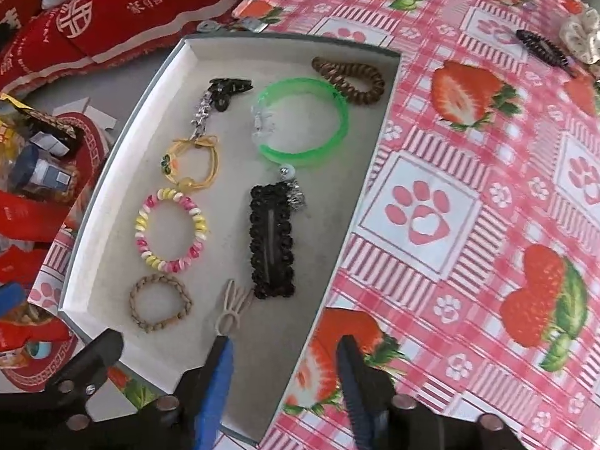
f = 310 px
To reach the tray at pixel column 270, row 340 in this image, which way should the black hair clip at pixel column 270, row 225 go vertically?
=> down
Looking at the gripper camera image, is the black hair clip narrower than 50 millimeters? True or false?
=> true
